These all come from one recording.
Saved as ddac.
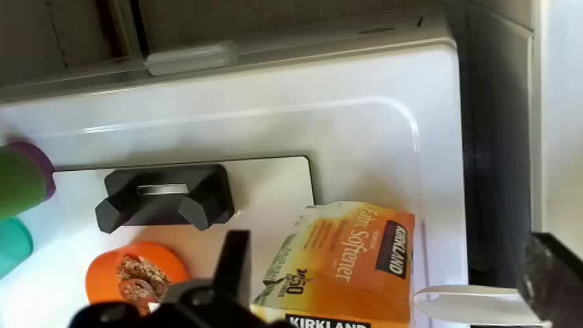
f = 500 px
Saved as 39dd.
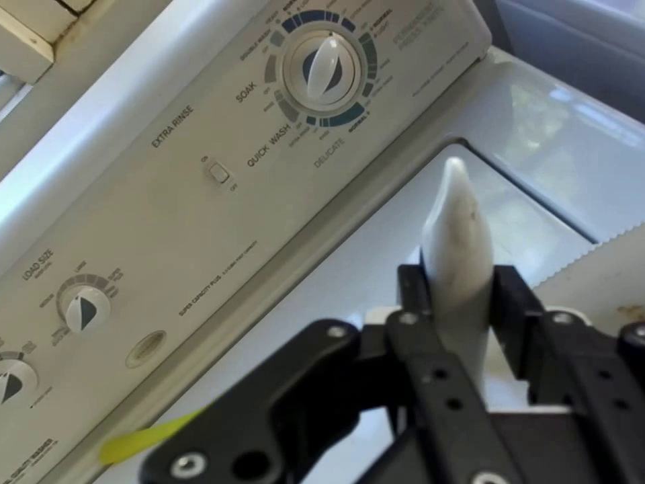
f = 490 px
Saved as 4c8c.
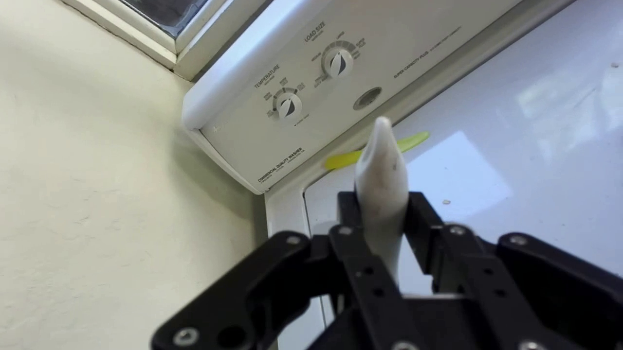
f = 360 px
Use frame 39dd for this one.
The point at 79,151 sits 16.1 inches from the camera.
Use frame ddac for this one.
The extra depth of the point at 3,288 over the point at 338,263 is 12.2 inches.
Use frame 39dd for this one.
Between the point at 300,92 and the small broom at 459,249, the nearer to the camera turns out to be the small broom at 459,249.
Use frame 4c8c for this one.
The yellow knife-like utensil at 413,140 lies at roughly 18.2 inches from the camera.
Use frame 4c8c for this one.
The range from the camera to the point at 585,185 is 12.3 inches.
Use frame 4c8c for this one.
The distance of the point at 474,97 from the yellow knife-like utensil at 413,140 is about 3.4 inches.
